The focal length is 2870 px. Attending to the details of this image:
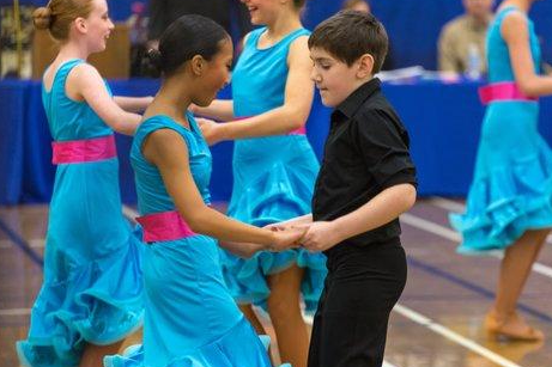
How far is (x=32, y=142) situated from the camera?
20.9 m

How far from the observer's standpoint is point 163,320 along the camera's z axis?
8.19 metres

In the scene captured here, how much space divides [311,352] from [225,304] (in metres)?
0.32

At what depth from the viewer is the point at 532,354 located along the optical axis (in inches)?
516

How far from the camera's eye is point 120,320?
32.5ft

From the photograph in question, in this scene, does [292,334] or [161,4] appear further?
[161,4]

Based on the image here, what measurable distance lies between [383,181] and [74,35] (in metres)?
2.32

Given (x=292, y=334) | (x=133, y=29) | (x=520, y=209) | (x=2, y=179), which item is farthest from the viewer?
(x=133, y=29)

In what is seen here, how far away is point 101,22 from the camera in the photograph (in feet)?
32.7

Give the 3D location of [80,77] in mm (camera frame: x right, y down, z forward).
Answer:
(-653, -356, 9614)

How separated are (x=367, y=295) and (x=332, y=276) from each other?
0.69 feet

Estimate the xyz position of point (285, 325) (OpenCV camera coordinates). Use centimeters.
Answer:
(3, 52, 1039)

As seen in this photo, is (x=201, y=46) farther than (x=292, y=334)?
No

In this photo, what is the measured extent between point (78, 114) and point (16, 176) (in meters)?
10.5

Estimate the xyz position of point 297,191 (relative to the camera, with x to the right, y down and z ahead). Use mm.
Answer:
(79, 31, 10547)

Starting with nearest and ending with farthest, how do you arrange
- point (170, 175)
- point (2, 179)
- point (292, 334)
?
point (2, 179), point (170, 175), point (292, 334)

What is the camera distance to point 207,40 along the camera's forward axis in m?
8.14

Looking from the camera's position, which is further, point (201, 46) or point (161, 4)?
point (161, 4)

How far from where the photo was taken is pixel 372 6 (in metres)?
24.7

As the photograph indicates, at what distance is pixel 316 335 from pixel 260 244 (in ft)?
1.28

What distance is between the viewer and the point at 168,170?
7.88 meters

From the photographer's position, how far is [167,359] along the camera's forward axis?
26.6 feet

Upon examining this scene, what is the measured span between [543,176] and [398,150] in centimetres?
594
